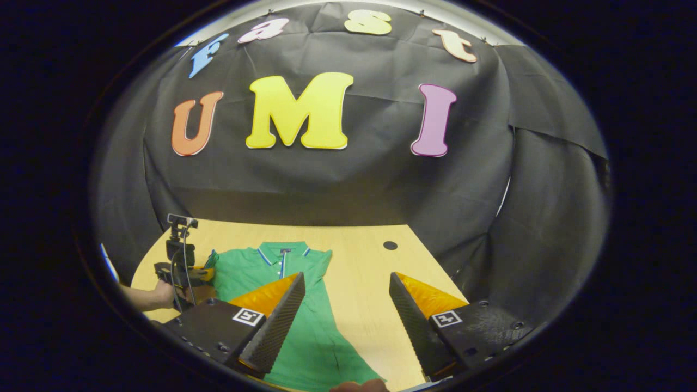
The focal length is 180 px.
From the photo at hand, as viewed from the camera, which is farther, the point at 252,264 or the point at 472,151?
the point at 472,151

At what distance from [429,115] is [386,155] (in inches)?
9.10

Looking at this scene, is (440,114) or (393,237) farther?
(393,237)

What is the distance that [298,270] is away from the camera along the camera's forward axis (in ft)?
1.430

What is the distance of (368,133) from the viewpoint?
0.516 m

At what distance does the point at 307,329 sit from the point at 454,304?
345 millimetres

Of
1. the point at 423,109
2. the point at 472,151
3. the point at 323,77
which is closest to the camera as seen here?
the point at 323,77

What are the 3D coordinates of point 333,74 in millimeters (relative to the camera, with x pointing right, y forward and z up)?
(-52, 426, 475)

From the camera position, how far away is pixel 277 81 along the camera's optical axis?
41.6 cm

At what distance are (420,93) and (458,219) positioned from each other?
23.58 inches

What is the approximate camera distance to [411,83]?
45.0cm

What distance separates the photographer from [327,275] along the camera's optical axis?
442 millimetres

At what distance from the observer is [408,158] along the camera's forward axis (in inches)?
21.94

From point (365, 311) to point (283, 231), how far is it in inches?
17.30

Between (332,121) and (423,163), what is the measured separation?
35.5cm

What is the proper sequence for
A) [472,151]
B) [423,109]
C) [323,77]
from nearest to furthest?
[323,77] → [423,109] → [472,151]

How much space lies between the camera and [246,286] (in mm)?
333

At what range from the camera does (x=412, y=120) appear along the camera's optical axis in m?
0.496

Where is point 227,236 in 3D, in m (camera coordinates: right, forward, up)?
(-0.460, 0.527, -0.152)

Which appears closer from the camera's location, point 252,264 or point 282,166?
point 252,264

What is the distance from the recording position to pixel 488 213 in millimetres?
606

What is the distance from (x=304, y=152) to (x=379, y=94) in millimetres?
332

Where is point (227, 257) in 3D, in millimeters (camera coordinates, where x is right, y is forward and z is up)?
(-392, 430, -207)
